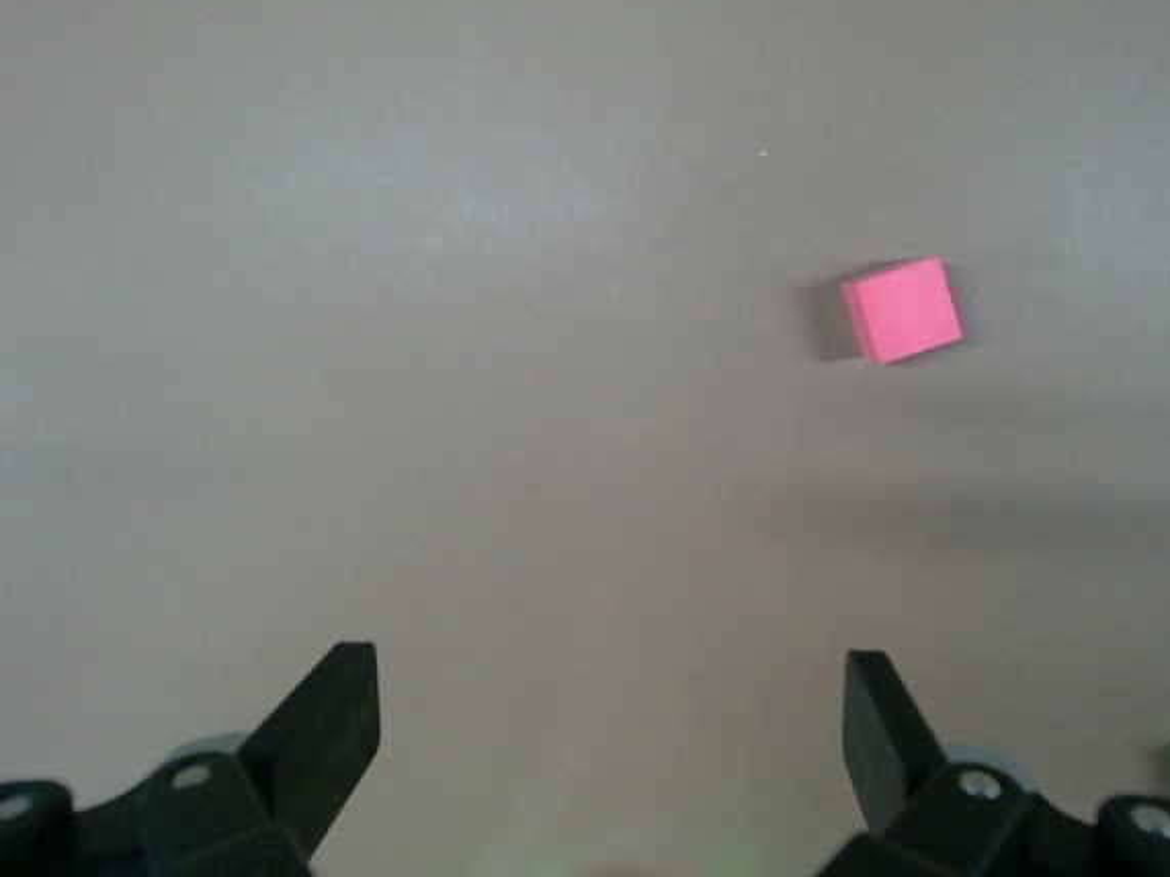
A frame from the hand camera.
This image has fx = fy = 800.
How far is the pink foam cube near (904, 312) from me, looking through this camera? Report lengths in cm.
Approximately 55 cm.
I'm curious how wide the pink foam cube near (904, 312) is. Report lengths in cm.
Approximately 7 cm.
